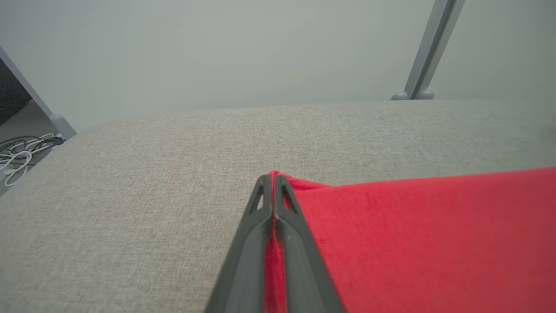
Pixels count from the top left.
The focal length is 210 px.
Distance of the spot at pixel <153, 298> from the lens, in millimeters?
117 mm

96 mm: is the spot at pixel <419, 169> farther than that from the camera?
yep

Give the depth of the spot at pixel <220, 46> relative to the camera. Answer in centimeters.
45.9 cm

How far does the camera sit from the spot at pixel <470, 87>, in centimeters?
52.9 cm

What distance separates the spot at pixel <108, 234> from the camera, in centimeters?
15.1 cm

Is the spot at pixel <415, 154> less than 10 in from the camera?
yep

